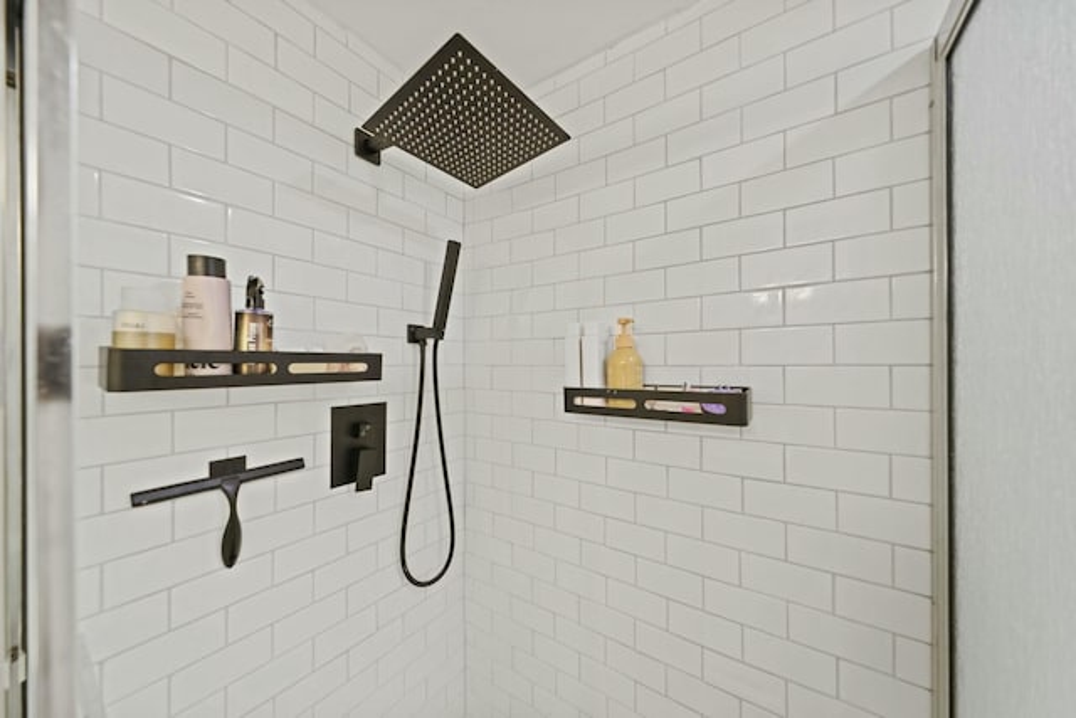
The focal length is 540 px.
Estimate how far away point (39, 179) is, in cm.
47.5
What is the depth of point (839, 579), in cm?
84.9
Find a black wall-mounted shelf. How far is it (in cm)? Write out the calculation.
Location: (279, 367)
Endpoints: (101, 370), (380, 367)
Apparent size = √((380 − 101)² + (370 − 367)²) = 279 px
Physical size ≈ 43.0 cm
Distance = focal length × physical size ÷ apparent size = 540 × 43.0 ÷ 279 = 83.2 cm
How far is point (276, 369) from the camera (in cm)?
83.6
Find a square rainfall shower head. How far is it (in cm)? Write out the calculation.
Location: (461, 118)
Endpoints: (374, 113), (567, 133)
Apparent size = √((567 − 374)² + (133 − 113)²) = 194 px
Physical size ≈ 33.9 cm
Distance = focal length × physical size ÷ apparent size = 540 × 33.9 ÷ 194 = 94.4 cm
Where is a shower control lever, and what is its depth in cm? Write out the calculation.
Location: (357, 444)
Endpoints: (355, 490), (362, 404)
Apparent size = √((362 − 355)² + (490 − 404)²) = 86 px
Physical size ≈ 17.2 cm
Distance = focal length × physical size ÷ apparent size = 540 × 17.2 ÷ 86 = 108.0 cm
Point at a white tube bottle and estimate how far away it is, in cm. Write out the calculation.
Location: (207, 313)
Endpoints: (202, 254), (209, 375)
Apparent size = √((209 − 202)² + (375 − 254)²) = 121 px
Physical size ≈ 17.2 cm
Distance = focal length × physical size ÷ apparent size = 540 × 17.2 ÷ 121 = 76.8 cm
